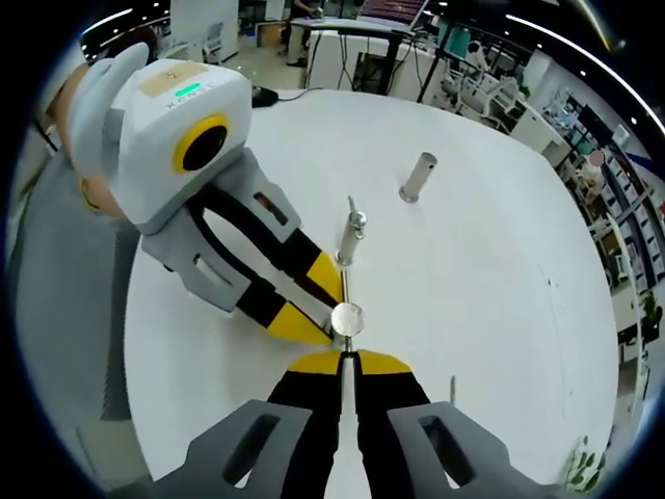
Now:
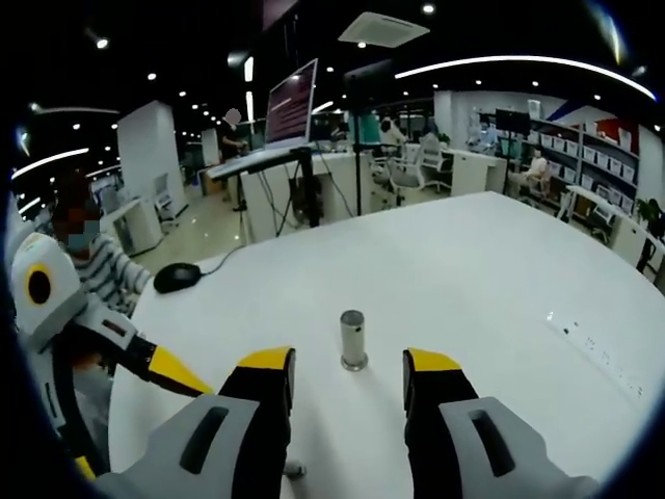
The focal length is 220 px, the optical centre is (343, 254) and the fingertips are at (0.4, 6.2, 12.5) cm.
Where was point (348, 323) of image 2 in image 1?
[426, 159]
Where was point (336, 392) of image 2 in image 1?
[389, 213]
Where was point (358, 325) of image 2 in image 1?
[432, 163]
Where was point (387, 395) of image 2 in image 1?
[428, 231]
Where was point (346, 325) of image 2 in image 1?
[424, 160]
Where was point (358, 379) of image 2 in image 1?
[410, 210]
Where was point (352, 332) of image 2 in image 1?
[426, 167]
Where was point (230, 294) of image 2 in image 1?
[308, 119]
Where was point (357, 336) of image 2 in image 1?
[427, 172]
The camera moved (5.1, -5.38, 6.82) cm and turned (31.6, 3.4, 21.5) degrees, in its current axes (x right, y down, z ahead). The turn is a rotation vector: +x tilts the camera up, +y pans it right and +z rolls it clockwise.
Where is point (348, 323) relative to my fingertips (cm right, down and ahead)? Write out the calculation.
Match in image 1: (426, 159)
Lens distortion: too large to triangulate
Estimated depth ≈ 16.3 cm
Right of the camera ≈ 0.4 cm
Down from the camera ≈ 5.4 cm
Offset = (right, down, depth) - fingertips = (0.4, 5.4, 16.3) - (0.4, 6.2, 12.5) = (0.0, -0.8, 3.8) cm
Between the fingers? no
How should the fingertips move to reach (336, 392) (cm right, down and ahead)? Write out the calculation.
Match in image 1: (389, 213)
Lens distortion: too large to triangulate
Estimated depth ≈ 16.8 cm
Right of the camera ≈ -0.7 cm
Down from the camera ≈ 12.3 cm
Offset = (right, down, depth) - fingertips = (-0.7, 12.3, 16.8) - (0.4, 6.2, 12.5) = (-1.1, 6.1, 4.3) cm
Between the fingers? no
